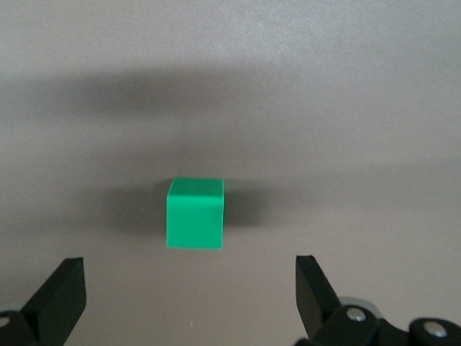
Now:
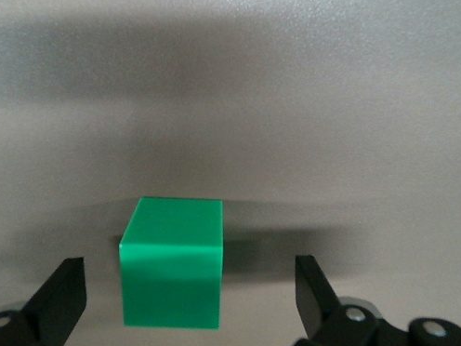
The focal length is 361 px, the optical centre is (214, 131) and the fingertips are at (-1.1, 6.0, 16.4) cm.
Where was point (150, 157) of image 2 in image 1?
[179, 152]
